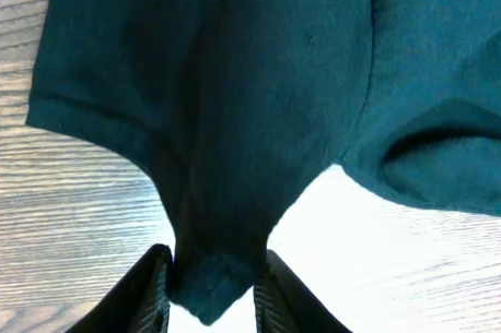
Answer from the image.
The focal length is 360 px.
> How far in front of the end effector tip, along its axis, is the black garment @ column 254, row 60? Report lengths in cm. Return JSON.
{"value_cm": 7.2}
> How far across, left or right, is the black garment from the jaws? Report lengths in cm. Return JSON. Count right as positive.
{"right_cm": 1.6}
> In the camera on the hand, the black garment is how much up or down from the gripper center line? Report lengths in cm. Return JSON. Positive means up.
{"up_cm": 3.7}
